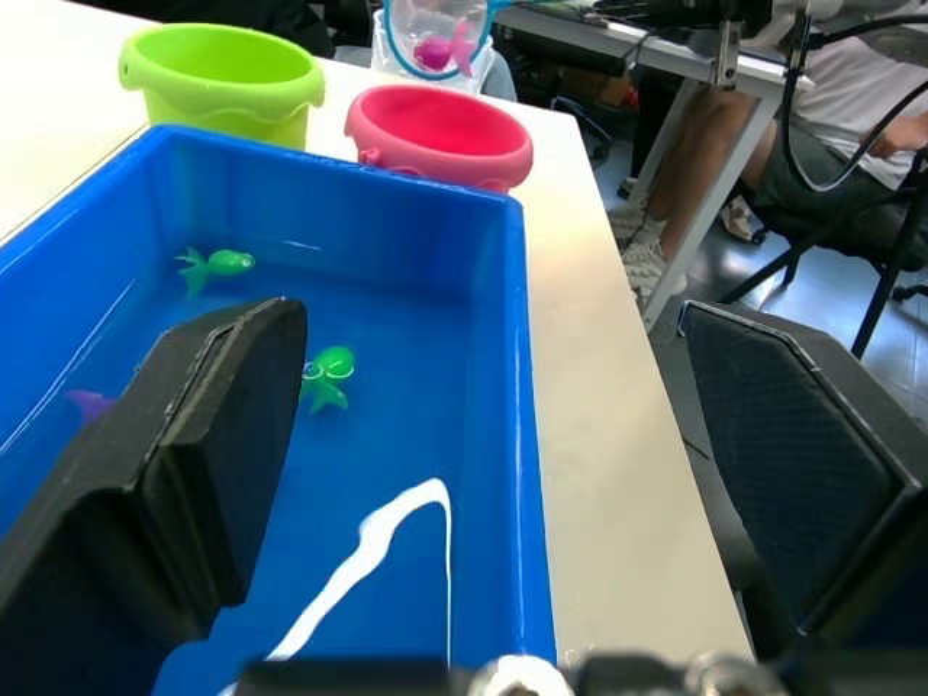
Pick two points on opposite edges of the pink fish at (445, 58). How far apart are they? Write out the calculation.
True size ≈ 5.1 cm
Endpoints: (428, 68), (474, 43)
Size in pixels = √((474 − 428)² + (68 − 43)²) = 52 px
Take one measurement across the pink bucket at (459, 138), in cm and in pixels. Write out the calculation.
True size ≈ 10.4 cm
Endpoints: (349, 115), (530, 154)
Size in pixels = √((530 − 349)² + (154 − 115)²) = 185 px
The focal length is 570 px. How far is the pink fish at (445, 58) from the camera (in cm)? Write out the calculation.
Distance from the camera = focal length × true size / size in pixels = 570 × 5.1 / 52 = 55.9 cm
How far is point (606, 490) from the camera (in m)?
0.264
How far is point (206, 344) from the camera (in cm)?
6.9
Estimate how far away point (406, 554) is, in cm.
20.8
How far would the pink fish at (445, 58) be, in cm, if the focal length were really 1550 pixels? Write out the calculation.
Distance from the camera = focal length × true size / size in pixels = 1550 × 5.1 / 52 = 152.0 cm
